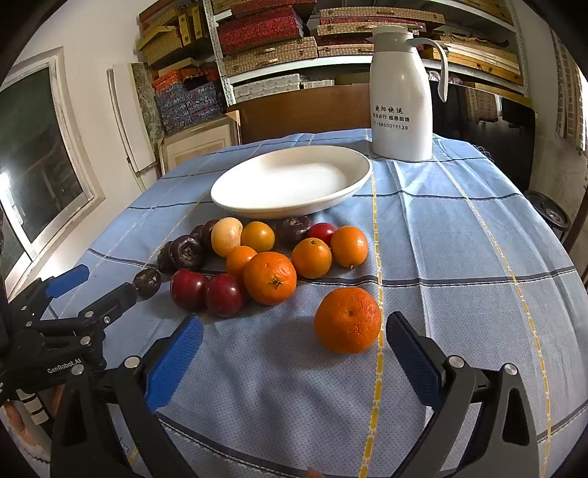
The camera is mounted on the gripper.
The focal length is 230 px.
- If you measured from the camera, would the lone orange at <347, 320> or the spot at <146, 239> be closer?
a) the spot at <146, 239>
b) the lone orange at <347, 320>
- b
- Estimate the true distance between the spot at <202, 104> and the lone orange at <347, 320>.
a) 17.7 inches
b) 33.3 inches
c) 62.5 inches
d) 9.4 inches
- c
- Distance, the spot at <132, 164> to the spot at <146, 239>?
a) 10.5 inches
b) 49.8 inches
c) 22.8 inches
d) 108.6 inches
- b
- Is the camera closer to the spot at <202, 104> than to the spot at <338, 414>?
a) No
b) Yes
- a
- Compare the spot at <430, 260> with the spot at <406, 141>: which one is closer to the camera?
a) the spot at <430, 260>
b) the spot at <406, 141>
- a
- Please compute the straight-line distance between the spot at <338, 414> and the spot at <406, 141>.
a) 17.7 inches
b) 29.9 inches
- a
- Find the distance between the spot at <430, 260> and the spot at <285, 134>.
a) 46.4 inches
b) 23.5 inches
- a
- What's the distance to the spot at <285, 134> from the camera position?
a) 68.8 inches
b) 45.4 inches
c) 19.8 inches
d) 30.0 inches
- b
